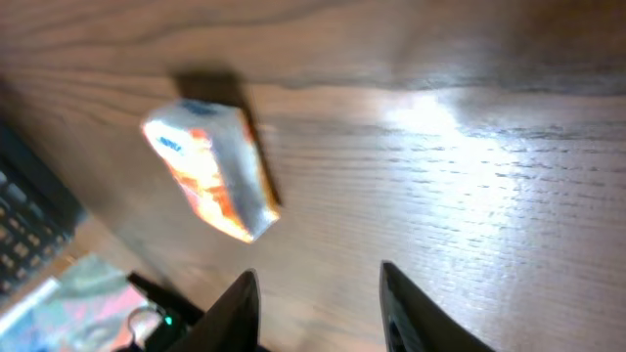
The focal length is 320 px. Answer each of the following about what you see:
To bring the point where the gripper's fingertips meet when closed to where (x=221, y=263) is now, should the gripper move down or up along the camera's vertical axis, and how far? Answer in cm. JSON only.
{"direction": "down", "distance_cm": 5.6}

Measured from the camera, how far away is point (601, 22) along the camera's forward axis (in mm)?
70

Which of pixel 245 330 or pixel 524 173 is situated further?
pixel 524 173

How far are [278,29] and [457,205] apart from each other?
0.311 ft

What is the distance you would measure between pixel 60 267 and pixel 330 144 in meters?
1.15

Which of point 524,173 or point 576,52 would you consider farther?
point 524,173

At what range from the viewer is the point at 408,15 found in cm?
9.0

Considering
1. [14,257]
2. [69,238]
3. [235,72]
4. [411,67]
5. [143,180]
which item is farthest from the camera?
[69,238]

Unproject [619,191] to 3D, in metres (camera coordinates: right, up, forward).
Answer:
(0.087, -0.005, 0.089)

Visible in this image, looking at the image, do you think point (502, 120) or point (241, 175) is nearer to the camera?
point (502, 120)

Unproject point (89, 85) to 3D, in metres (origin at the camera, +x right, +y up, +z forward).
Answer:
(-0.162, 0.066, 0.231)

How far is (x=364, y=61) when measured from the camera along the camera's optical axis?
0.11 m

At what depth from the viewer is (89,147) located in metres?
0.32

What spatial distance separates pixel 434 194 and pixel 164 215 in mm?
286

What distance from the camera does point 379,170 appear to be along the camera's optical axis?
13.2cm

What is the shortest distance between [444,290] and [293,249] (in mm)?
99

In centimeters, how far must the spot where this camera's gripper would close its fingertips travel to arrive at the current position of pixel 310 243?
10.6

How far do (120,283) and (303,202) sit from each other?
44.93 inches

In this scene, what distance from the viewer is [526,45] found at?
8.0 centimetres

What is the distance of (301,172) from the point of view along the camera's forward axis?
161mm

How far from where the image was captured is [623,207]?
9.1 centimetres

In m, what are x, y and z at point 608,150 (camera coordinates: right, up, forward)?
(0.080, 0.007, 0.084)

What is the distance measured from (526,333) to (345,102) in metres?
0.14

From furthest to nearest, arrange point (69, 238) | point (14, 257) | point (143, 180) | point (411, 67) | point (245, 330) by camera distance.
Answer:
point (69, 238) → point (14, 257) → point (143, 180) → point (411, 67) → point (245, 330)

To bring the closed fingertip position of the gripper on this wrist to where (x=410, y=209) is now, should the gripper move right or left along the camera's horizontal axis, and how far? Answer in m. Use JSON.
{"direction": "right", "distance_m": 0.043}

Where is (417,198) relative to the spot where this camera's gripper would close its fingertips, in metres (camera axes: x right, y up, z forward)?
(0.044, 0.025, 0.035)

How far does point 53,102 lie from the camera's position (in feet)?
0.97
